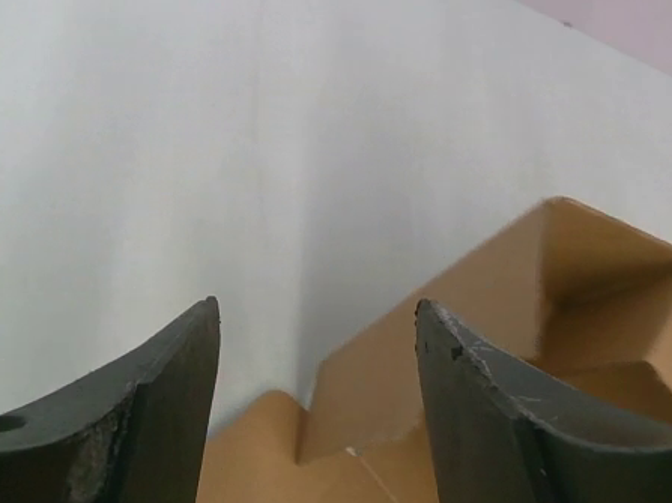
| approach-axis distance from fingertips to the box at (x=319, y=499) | 0.8 cm |
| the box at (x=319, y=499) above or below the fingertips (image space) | below |
